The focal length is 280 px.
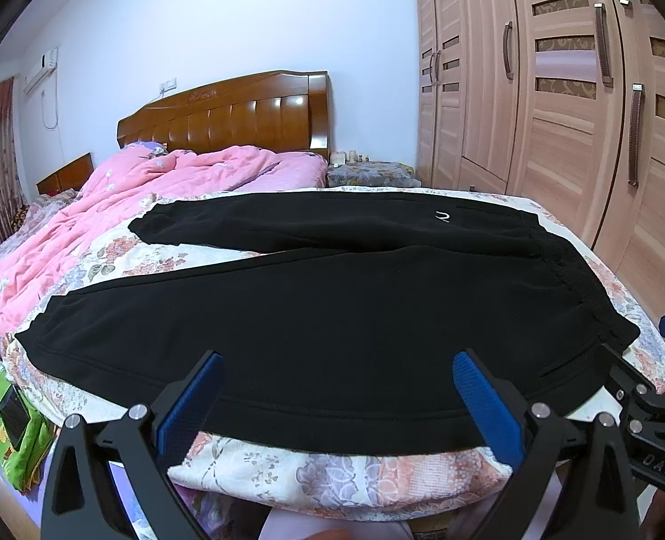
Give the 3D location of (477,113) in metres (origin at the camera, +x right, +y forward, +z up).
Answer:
(0.546, 0.820, 0.600)

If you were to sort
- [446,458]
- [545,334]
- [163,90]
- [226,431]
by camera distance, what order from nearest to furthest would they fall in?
1. [446,458]
2. [226,431]
3. [545,334]
4. [163,90]

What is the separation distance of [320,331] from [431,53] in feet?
5.47

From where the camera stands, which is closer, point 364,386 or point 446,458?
point 446,458

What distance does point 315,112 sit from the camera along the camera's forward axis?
5.227 ft

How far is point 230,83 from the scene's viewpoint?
1.50 m

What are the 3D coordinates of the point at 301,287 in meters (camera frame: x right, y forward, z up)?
(-0.035, 0.310, -0.020)

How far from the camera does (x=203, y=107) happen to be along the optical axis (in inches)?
61.36

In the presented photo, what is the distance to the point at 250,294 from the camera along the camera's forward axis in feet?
1.00

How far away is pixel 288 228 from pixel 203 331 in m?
0.19

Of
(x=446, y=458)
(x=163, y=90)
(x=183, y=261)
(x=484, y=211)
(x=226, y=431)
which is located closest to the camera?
(x=446, y=458)

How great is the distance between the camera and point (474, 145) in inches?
35.51

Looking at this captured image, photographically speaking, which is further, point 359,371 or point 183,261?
point 183,261

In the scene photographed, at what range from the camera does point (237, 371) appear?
0.22m

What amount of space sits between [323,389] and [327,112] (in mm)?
1780

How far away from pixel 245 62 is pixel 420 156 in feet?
4.65

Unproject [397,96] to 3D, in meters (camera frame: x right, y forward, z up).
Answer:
(0.435, 1.578, 1.185)

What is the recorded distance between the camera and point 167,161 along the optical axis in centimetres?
131.6

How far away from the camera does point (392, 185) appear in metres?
1.55

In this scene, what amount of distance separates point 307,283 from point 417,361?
0.15 m

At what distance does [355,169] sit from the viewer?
1632 mm

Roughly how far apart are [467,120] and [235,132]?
143.1 centimetres

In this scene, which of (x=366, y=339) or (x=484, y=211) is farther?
(x=484, y=211)
